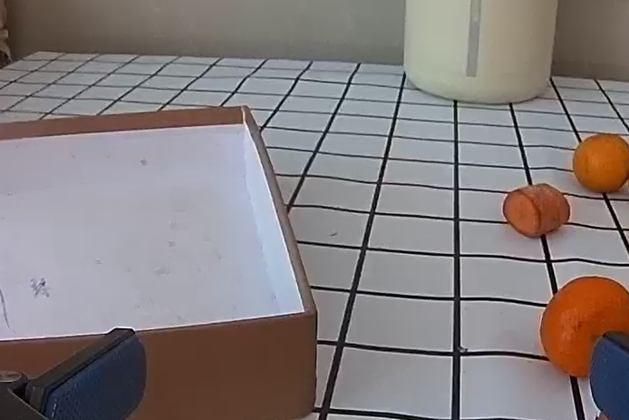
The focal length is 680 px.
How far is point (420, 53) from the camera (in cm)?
56.2
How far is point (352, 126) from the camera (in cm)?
50.1
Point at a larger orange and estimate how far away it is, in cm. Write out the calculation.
Position in the image: (604, 157)
Endpoints: (602, 133), (602, 191)
Span in the image = 191 - 133 = 58 px
True span: about 3.6 cm
Depth = focal length * true span / span in the image = 680 * 3.6 / 58 = 42.2 cm
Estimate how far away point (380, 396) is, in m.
0.24
